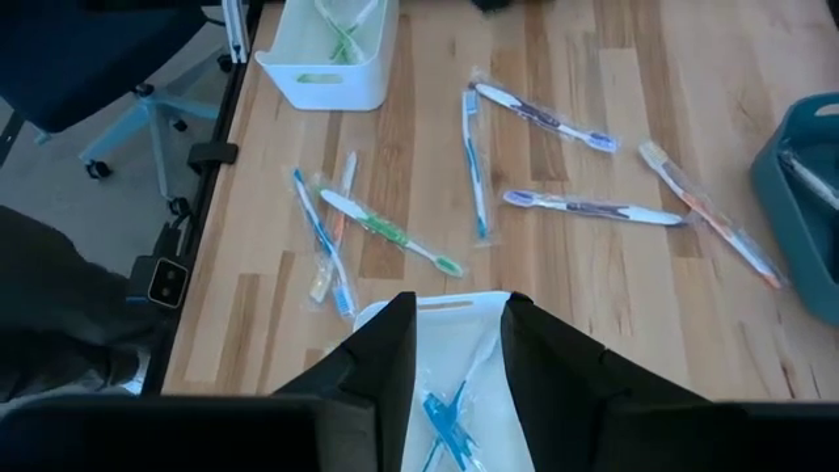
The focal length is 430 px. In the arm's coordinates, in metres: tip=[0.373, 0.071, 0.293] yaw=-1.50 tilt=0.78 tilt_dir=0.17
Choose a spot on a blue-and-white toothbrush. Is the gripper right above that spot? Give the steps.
Blue-and-white toothbrush: pixel (342, 293)
Spot straight below the gripper: (462, 393)
Gap right in the picture: about -0.116 m
Gap up in the picture: about 0.094 m
Picture right, in the arm's axes = (cos(yaw), sin(yaw)) = (cos(-1.50), sin(-1.50)) = (0.071, -0.997)
Picture up, in the arm's axes = (-sin(yaw), cos(yaw)) = (0.997, 0.071)
Move = gap right * picture right + gap up * picture up = -0.116 * (0.071, -0.997) + 0.094 * (0.997, 0.071) = (0.085, 0.122) m
Target = tip + move = (0.373, 0.071) + (0.085, 0.122) = (0.458, 0.193) m
Distance to move = sqrt(0.085^2 + 0.122^2) = 0.149 m
Lined up (within 0.02 m)? 0.149 >= 0.02, so no
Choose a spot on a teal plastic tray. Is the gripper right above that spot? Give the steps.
Teal plastic tray: pixel (796, 214)
Spot straight below the gripper: (462, 393)
Gap right in the picture: about 0.294 m
Gap up in the picture: about 0.142 m
Picture right, in the arm's axes = (cos(yaw), sin(yaw)) = (cos(-1.50), sin(-1.50)) = (0.071, -0.997)
Picture up, in the arm's axes = (-sin(yaw), cos(yaw)) = (0.997, 0.071)
Move = gap right * picture right + gap up * picture up = 0.294 * (0.071, -0.997) + 0.142 * (0.997, 0.071) = (0.162, -0.283) m
Target = tip + move = (0.373, 0.071) + (0.162, -0.283) = (0.535, -0.212) m
Distance to move = sqrt(0.162^2 + (-0.283)^2) = 0.326 m
Lined up (within 0.02 m)? 0.326 >= 0.02, so no
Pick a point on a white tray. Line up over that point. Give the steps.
White tray: pixel (455, 316)
Spot straight below the gripper: (462, 393)
Gap right in the picture: about -0.005 m
Gap up in the picture: about 0.062 m
Picture right, in the arm's axes = (cos(yaw), sin(yaw)) = (cos(-1.50), sin(-1.50)) = (0.071, -0.997)
Picture up, in the arm's axes = (-sin(yaw), cos(yaw)) = (0.997, 0.071)
Move = gap right * picture right + gap up * picture up = -0.005 * (0.071, -0.997) + 0.062 * (0.997, 0.071) = (0.061, 0.009) m
Target = tip + move = (0.373, 0.071) + (0.061, 0.009) = (0.434, 0.080) m
Distance to move = sqrt(0.061^2 + 0.009^2) = 0.062 m
Lined up to begin with (within 0.02 m)? 0.062 >= 0.02, so no
